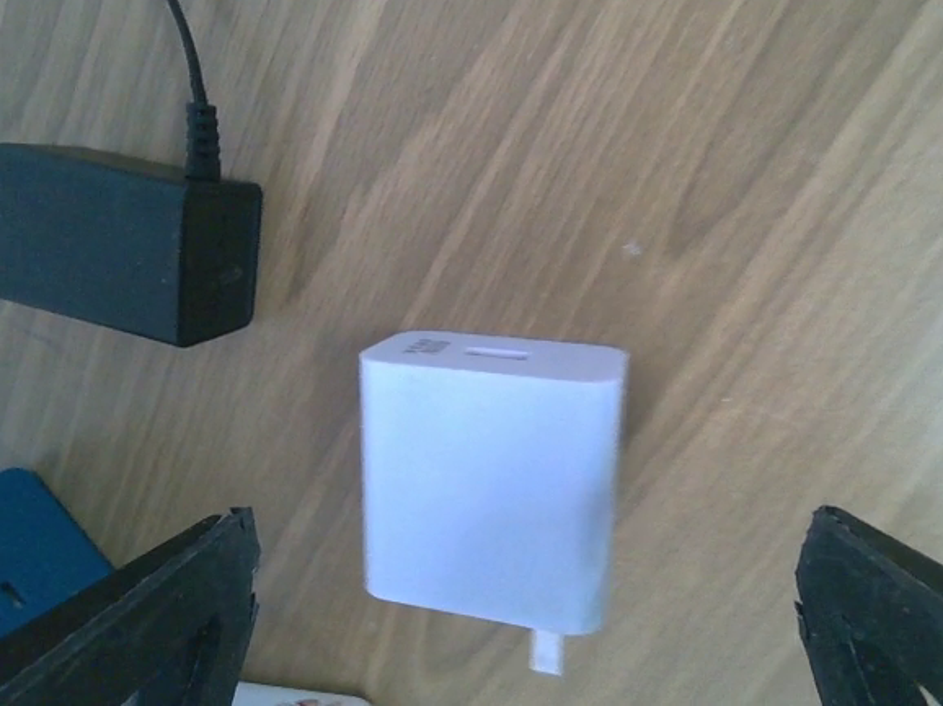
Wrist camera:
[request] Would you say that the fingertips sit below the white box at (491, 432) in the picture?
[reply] Yes.
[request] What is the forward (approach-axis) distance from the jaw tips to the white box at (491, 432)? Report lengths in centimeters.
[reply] Approximately 2.4 centimeters.
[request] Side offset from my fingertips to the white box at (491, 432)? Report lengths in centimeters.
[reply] My estimate is 0.6 centimeters to the left.
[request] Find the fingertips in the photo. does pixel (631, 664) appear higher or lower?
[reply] In the photo, pixel (631, 664) appears lower than the fingertips.
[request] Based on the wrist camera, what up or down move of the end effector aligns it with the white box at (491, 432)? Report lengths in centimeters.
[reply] Estimate: 0.4 centimeters up.
